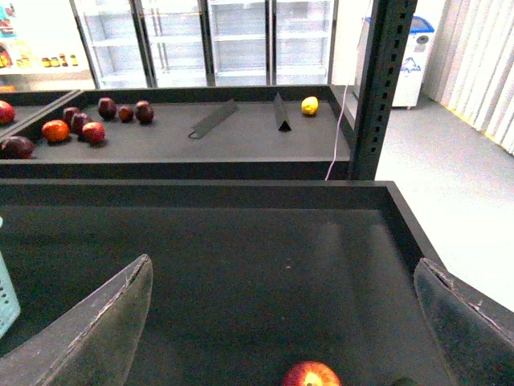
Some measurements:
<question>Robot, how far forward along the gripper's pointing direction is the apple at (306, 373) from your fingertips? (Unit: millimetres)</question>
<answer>Approx. 163 mm.</answer>
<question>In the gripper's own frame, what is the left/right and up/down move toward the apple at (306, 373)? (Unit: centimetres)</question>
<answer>Move the gripper 5.4 cm to the right and 32.9 cm down.</answer>
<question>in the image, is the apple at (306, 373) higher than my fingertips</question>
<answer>No.</answer>
